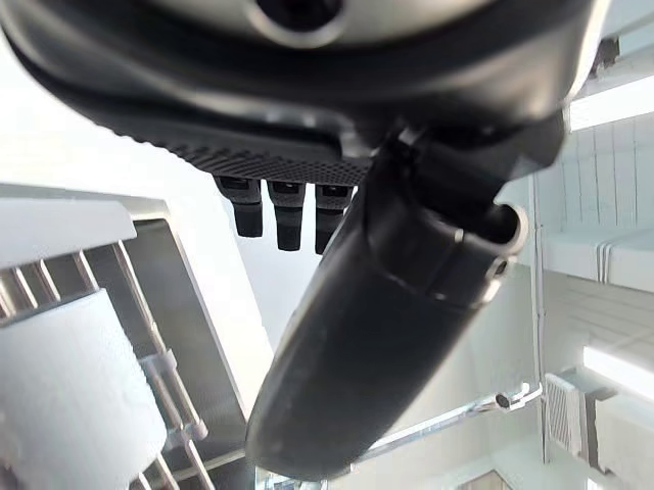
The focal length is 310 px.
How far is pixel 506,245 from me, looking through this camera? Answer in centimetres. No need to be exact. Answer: about 5 cm
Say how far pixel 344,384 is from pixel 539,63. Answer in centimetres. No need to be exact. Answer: about 7 cm
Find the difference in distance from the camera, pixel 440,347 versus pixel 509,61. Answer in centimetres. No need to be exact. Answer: about 2 cm
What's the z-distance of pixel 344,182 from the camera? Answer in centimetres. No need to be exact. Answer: about 9 cm
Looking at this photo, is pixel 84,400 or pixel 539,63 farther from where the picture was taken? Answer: pixel 84,400
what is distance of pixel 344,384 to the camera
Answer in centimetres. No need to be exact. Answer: about 7 cm
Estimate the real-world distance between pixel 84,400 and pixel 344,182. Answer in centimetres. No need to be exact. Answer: about 24 cm
